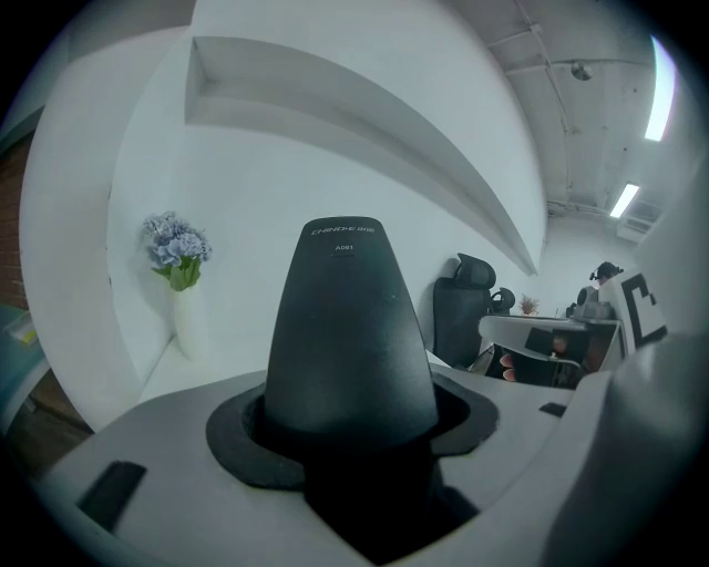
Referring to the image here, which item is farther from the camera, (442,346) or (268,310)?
(442,346)

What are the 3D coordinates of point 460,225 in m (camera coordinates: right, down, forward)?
(0.527, -0.290, 0.728)

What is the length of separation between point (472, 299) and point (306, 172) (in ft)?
3.048

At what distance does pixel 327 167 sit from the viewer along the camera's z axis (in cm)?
38.7

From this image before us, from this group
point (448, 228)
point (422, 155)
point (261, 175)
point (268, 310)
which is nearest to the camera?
point (261, 175)

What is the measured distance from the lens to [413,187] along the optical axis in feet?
1.751

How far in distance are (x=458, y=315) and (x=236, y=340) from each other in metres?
0.901

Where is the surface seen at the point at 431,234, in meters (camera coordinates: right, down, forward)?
(0.319, -0.204, 0.642)

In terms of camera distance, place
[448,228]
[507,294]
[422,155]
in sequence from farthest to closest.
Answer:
[507,294] → [448,228] → [422,155]

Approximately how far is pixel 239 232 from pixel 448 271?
0.861m

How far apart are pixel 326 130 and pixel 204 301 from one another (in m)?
0.548

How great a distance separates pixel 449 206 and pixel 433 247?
208 mm

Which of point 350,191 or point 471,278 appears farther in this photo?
point 471,278

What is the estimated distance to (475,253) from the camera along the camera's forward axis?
878 millimetres

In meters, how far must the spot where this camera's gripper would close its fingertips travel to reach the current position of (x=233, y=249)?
0.402

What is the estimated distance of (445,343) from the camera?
704 millimetres

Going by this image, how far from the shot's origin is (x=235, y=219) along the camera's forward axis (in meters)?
0.327

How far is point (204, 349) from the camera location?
30.8 cm

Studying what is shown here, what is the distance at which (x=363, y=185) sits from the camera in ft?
1.478

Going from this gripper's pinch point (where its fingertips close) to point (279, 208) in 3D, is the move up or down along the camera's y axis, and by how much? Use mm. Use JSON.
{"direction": "up", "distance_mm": 237}

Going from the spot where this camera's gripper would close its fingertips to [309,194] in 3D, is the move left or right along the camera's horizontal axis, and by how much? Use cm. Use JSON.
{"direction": "left", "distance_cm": 12.3}

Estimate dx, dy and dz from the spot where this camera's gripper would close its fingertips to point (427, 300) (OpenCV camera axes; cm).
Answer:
(33.6, 2.9, 64.2)

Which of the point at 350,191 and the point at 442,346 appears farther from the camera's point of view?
the point at 442,346

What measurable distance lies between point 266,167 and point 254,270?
254 millimetres

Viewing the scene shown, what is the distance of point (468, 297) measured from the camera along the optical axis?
2.502ft

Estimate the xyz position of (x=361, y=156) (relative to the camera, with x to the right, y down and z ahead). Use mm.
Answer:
(21, -369, 416)

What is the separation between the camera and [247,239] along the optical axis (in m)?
0.354
